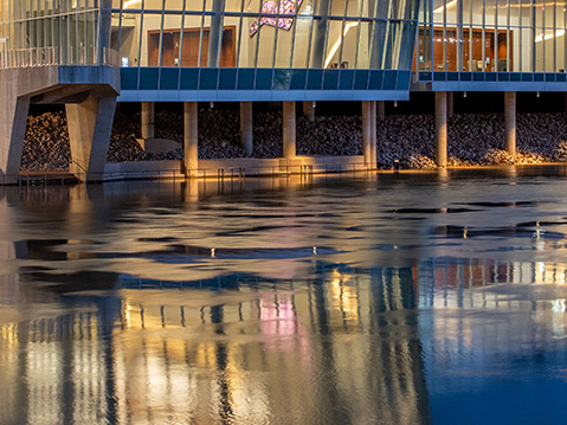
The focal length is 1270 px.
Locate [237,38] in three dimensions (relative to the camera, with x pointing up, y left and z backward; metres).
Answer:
(6.87, 1.82, -49.67)

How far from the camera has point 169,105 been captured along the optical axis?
59.9 metres

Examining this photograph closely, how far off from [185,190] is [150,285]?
2569cm

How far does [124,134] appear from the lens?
5624 centimetres

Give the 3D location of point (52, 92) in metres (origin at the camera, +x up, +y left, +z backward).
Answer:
(4.53, 8.73, -47.71)

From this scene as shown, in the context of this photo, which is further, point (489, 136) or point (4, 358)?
point (489, 136)

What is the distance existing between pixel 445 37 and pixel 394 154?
7.19 m

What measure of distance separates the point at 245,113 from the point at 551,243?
107 ft

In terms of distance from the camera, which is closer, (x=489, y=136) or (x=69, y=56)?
(x=69, y=56)

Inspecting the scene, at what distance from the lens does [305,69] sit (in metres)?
51.8

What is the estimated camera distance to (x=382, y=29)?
5362 cm

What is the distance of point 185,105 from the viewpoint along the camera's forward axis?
53201mm

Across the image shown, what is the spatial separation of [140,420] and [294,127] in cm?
4492

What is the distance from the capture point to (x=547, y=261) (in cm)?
2275

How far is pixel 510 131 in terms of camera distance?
66975 mm

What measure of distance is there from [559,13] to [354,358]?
58.5m

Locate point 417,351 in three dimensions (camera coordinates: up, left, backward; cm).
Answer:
(-157, -152, -1454)

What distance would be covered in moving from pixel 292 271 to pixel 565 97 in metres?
59.1

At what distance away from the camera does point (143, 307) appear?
57.6 ft

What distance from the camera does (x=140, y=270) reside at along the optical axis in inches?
850

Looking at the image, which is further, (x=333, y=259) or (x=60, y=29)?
(x=60, y=29)

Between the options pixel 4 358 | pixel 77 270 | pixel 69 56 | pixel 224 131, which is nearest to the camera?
pixel 4 358

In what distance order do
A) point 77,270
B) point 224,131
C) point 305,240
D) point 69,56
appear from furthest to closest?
point 224,131, point 69,56, point 305,240, point 77,270
